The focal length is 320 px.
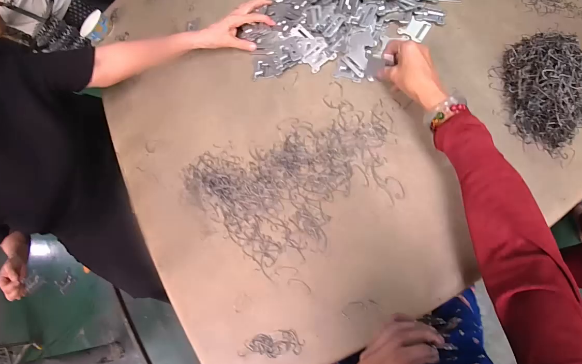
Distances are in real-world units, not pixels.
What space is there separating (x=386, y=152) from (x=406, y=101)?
87mm

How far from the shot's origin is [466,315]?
584 mm

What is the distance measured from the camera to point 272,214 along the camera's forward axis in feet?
1.594

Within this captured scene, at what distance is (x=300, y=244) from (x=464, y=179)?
0.252 metres

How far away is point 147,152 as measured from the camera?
61.4cm

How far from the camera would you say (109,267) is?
0.745m

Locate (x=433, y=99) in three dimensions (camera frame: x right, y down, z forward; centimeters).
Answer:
(16.8, -10.4, 34.3)

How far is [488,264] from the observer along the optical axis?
275 mm

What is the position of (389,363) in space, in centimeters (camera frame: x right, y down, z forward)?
(9.5, 16.9, 25.6)

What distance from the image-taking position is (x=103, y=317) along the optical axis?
1501 mm

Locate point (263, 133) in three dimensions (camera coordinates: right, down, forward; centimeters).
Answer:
(-4.4, -8.1, 52.2)

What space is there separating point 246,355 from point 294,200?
0.264m

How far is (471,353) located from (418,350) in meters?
0.341

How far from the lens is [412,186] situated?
0.423 metres

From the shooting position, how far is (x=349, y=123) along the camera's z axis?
18.60 inches

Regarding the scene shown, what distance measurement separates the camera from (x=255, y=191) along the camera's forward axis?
50.3cm
